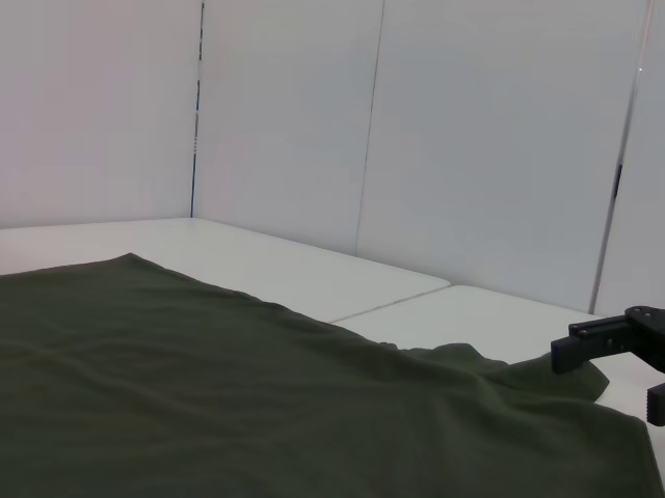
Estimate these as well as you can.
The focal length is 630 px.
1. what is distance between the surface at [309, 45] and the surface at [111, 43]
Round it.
Estimated: 0.31 m.
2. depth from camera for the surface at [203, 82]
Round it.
1.14 m from the camera.
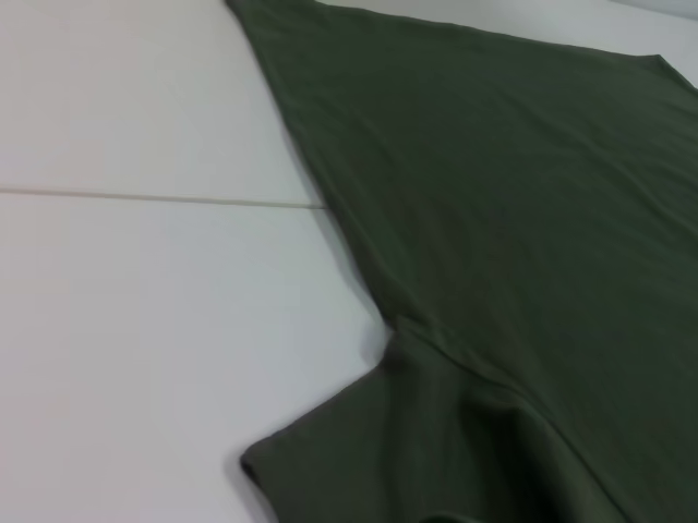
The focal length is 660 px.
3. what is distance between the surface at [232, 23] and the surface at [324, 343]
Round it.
Estimated: 0.34 m.
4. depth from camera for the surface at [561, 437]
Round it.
0.25 m from the camera.
